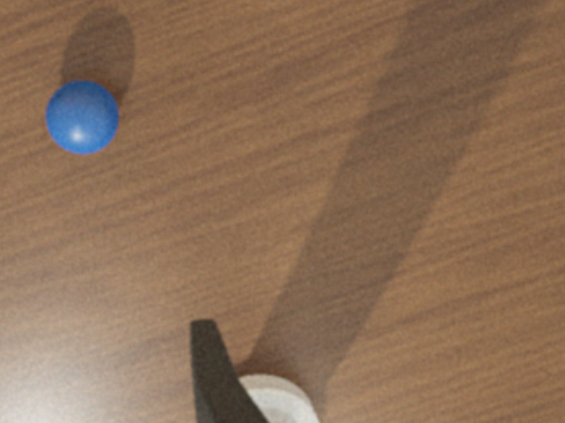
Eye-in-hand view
Prompt: Find the distance between the point at (x=346, y=256) and the camera.
Response: 43.1 cm.

Prompt: From this vantage point, how far off is the point at (x=236, y=170)?
Response: 39.5 cm.

Prompt: Say which is more distant from the camera: the point at (x=31, y=217) or the ball @ (x=82, y=116).
Response: The point at (x=31, y=217).

Prompt: What is the depth value of the point at (x=409, y=316)?
Response: 45.7 cm.

Prompt: the point at (x=328, y=61) or the point at (x=420, y=305) nearer to camera
Response: The point at (x=328, y=61).

Prompt: In this picture, how far from the camera is the point at (x=280, y=0)?
Response: 36.7 cm.

